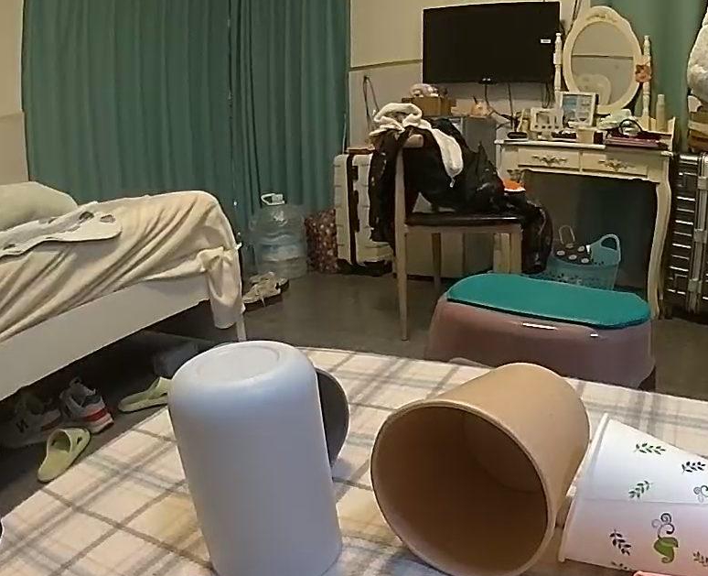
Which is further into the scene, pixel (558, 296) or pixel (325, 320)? Pixel (325, 320) is the farther one.
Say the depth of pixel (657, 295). It's 2.11 m away.
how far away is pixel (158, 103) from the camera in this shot Around 3.35 m.
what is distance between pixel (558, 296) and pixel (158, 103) Around 3.22 m.
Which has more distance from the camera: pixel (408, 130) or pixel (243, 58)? Pixel (243, 58) lies farther out.
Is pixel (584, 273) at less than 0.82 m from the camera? no
